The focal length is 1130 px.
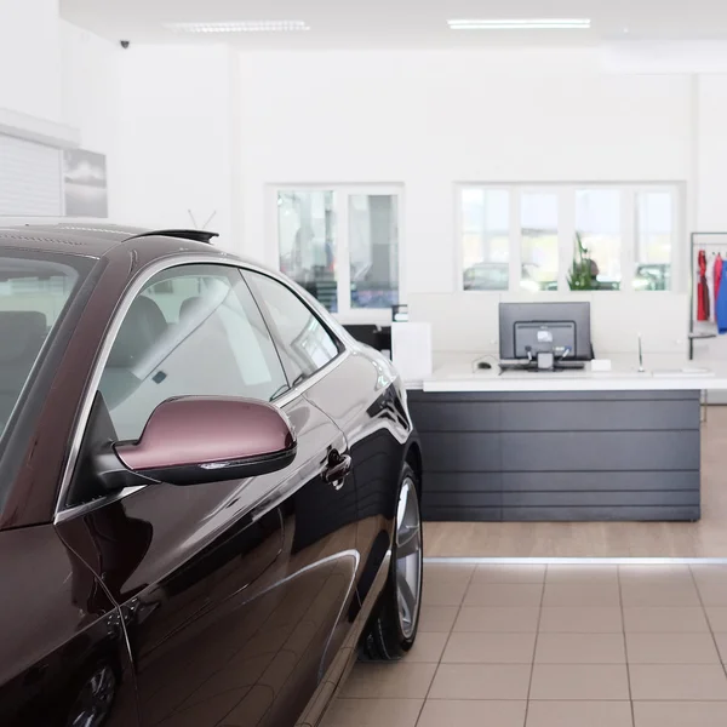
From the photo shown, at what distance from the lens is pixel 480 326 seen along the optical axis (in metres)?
6.59

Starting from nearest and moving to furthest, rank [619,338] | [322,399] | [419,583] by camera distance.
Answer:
[322,399]
[419,583]
[619,338]

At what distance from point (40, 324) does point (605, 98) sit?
939 centimetres

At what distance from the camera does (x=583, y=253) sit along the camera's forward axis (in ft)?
34.5

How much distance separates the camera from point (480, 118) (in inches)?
403

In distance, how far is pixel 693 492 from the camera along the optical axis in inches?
202

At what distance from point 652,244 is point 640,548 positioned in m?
6.39

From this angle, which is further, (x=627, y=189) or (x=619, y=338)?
(x=627, y=189)

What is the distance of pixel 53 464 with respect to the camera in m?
1.19

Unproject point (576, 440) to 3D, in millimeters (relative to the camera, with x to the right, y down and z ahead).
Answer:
(970, 351, 5168)

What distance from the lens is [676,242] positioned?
1053 centimetres

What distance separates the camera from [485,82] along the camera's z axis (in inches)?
401

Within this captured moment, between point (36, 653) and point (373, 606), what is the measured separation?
5.18 feet

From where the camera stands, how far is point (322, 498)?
6.21 ft

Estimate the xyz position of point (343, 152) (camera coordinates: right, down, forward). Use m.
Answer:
(-0.18, -1.94, 10.38)

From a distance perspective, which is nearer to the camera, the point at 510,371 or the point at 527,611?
the point at 527,611

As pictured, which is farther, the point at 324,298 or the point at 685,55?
the point at 324,298

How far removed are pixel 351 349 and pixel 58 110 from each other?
479 centimetres

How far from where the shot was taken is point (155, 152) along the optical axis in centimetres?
1012

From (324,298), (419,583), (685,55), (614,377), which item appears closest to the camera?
(419,583)

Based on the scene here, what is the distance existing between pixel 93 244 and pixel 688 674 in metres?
2.16

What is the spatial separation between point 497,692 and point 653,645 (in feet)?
2.04

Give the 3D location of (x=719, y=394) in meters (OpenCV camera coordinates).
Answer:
(3.23, 0.28, 10.30)
